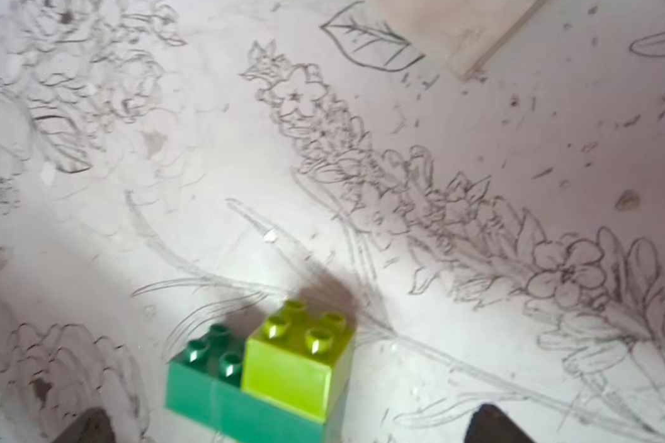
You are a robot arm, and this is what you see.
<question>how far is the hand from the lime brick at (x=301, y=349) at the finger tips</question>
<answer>My estimate: 5.0 centimetres.</answer>
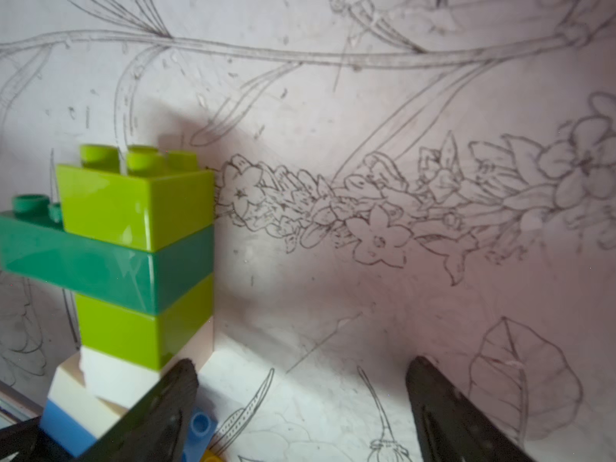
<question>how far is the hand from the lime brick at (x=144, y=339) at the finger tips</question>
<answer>My estimate: 5.4 centimetres.</answer>
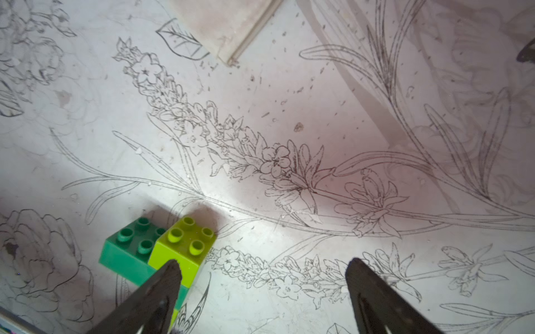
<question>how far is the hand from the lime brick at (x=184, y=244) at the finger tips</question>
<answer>My estimate: 5.8 centimetres.</answer>
